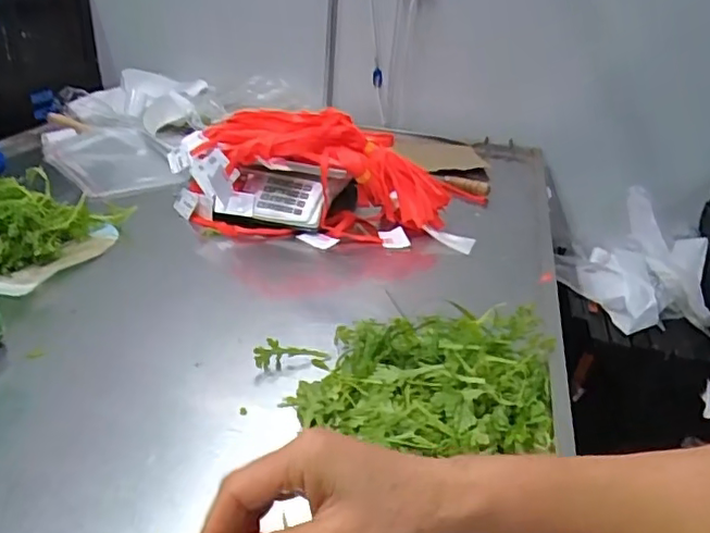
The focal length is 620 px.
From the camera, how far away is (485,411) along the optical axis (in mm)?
593

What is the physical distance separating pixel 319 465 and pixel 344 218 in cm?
73.3

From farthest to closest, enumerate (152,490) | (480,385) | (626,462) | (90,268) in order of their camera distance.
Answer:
(90,268) → (480,385) → (152,490) → (626,462)

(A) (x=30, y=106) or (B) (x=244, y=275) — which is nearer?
(B) (x=244, y=275)

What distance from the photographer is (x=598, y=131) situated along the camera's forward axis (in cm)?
143.6

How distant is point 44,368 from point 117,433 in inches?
5.29

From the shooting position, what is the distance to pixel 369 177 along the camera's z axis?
0.96 meters

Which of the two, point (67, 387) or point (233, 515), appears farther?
point (67, 387)

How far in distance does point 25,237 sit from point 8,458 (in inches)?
13.39

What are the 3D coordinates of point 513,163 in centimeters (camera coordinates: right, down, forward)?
(34.8, -22.5, 135.1)

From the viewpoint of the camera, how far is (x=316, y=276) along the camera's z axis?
98.3 cm

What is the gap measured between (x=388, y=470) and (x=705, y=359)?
42.42 inches

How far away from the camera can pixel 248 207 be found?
95.2 centimetres

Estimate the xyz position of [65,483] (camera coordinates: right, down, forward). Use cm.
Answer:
(-24.2, 18.1, 51.4)

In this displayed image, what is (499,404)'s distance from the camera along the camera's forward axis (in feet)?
1.98

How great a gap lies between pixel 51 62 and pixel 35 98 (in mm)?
89

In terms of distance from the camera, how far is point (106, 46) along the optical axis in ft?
4.96

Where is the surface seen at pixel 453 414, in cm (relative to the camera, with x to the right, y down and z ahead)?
(9.3, 13.9, 57.7)

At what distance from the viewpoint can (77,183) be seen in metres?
1.07

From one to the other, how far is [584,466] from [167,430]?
0.40 m

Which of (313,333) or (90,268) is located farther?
(313,333)

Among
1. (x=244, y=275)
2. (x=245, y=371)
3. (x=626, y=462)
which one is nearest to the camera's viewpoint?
(x=626, y=462)

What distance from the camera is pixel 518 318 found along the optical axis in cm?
66.1
